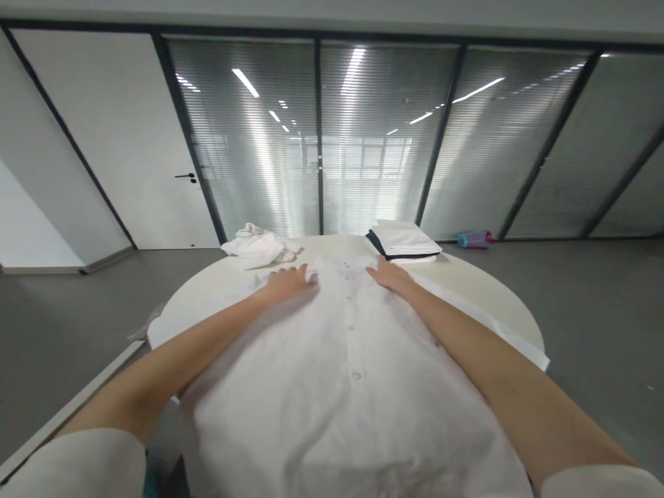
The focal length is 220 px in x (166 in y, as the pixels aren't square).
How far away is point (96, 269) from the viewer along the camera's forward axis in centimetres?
230.4

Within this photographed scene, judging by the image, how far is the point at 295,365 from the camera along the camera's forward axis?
12.28 inches

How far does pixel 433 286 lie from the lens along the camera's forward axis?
1.689 ft

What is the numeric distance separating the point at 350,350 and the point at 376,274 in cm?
22.7

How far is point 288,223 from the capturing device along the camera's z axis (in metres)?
5.641

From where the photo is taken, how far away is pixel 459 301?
1.479ft

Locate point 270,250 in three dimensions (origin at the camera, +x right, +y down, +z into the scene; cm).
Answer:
(-18.1, 0.4, 63.6)

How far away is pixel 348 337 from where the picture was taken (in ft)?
1.218

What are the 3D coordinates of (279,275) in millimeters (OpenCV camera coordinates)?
(-109, 73, 453)

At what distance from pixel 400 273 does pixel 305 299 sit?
0.703 ft

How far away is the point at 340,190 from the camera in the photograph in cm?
565.0

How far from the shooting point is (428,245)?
64.0 centimetres

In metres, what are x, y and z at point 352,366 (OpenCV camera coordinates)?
(0.029, 0.228, 0.321)

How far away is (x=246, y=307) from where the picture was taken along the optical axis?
1.187 feet
